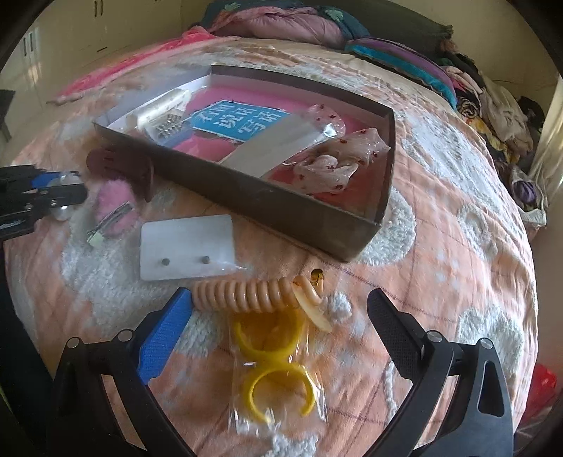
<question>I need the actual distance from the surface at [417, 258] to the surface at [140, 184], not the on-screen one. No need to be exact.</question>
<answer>Roughly 225 millimetres in a straight line.</answer>
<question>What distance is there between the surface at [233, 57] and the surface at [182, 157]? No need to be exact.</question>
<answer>Best guess: 498 millimetres.</answer>
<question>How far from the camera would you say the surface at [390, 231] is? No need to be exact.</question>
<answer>Close to 152 millimetres.</answer>
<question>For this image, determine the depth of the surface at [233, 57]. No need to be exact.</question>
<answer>Around 415 millimetres.</answer>
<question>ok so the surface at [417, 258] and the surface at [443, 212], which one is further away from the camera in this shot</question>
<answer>The surface at [443, 212] is farther.</answer>
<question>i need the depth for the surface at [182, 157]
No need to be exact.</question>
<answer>Looks like 123 millimetres.</answer>
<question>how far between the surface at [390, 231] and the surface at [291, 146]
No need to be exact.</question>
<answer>They're about 98 millimetres apart.</answer>
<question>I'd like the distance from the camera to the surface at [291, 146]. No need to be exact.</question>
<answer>Around 147 millimetres.</answer>
